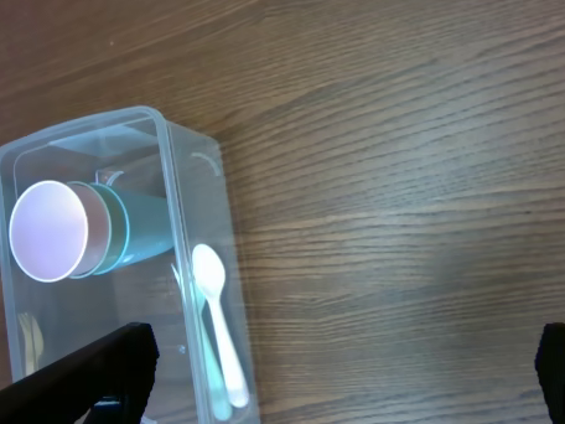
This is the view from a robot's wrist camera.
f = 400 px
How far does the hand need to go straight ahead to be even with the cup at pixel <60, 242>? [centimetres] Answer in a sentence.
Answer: The forward distance from the fingertips along the approach axis to the cup at pixel <60, 242> is 18.2 centimeters.
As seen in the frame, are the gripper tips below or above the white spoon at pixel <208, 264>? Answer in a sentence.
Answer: The gripper tips appear below the white spoon at pixel <208, 264> in the frame.
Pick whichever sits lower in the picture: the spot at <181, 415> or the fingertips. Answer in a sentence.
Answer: In the picture, the spot at <181, 415> appears lower than the fingertips.
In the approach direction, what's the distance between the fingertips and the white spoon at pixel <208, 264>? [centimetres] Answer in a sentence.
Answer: Ignoring sideways offset, the white spoon at pixel <208, 264> is ahead of the fingertips along the gripper's axis by 25.3 centimeters.
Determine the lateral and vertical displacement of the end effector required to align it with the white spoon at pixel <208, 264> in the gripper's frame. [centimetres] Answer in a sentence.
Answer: It's 12.9 centimeters left and 14.7 centimeters down in the gripper's frame.
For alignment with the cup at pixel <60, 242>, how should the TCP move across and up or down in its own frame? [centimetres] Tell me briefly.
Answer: You'd move 20.9 centimeters left and 8.1 centimeters down.
